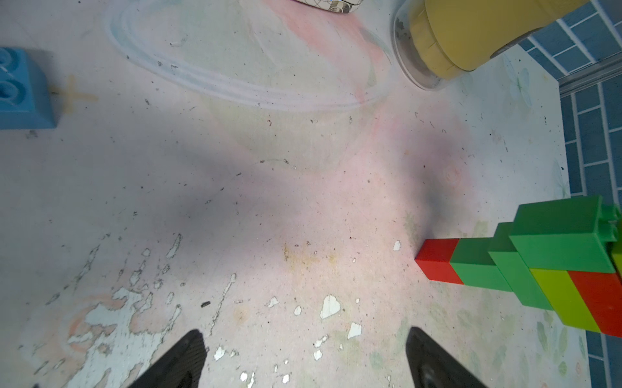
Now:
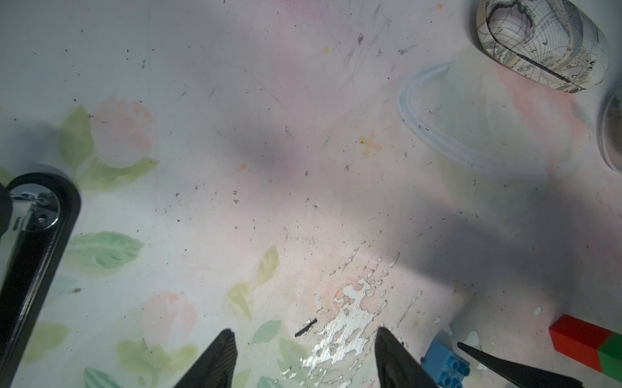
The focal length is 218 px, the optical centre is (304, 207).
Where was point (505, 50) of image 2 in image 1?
out of view
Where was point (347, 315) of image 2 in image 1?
[108, 354]
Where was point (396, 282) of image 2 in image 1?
[187, 274]
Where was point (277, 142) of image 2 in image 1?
out of view
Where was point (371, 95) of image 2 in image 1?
[51, 27]
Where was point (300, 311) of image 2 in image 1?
out of view
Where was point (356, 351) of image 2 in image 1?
out of view
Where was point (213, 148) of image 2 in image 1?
out of view
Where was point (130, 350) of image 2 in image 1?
out of view
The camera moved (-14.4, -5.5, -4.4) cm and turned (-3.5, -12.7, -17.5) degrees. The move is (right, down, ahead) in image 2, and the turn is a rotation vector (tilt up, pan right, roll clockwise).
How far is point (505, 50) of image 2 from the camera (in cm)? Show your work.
In image 1: out of view, so can't triangulate
Estimated depth ≈ 20.0 cm
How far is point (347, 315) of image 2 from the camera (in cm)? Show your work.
In image 1: (108, 354)
Lens distortion: small, but non-square pixels can throw off triangulation
Estimated depth ≈ 20.2 cm
